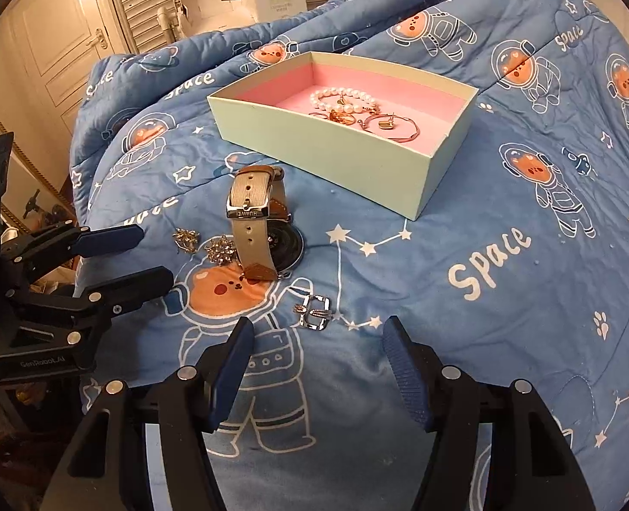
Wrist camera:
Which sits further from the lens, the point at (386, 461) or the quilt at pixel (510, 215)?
The quilt at pixel (510, 215) is further away.

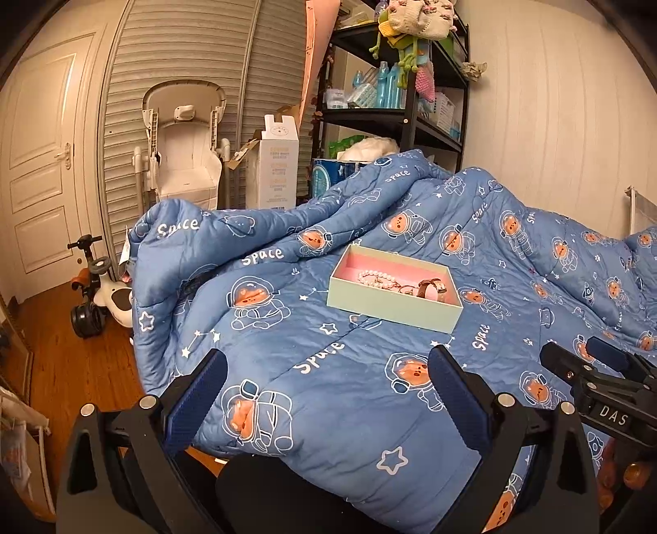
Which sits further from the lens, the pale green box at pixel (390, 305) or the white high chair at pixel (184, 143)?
The white high chair is further away.

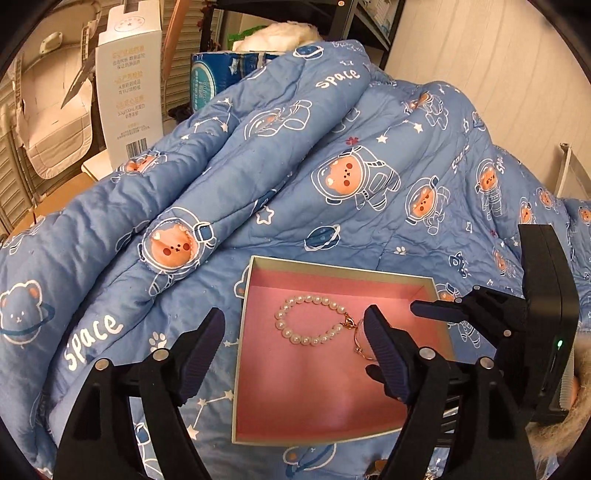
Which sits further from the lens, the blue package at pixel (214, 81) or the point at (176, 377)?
The blue package at pixel (214, 81) is further away.

